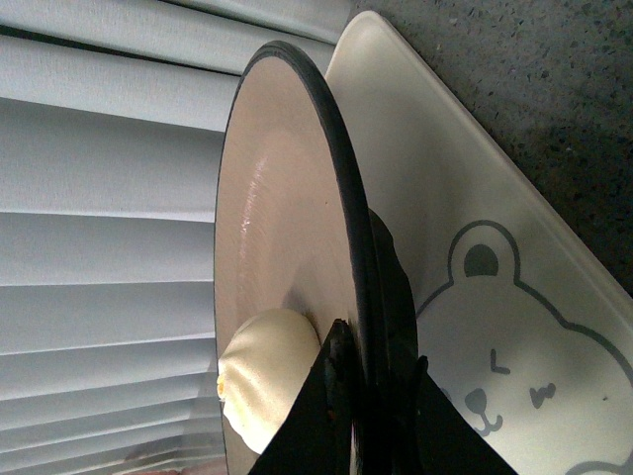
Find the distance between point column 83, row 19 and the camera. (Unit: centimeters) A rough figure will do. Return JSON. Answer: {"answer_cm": 24}
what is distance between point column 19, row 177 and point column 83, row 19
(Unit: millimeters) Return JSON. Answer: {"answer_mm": 151}
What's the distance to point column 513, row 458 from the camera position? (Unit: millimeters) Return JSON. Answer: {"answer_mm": 129}
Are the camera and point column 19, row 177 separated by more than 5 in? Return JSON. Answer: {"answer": true}
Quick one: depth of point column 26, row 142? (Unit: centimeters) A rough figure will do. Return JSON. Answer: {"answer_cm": 31}
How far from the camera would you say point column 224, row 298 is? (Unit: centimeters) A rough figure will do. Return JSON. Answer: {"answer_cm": 27}
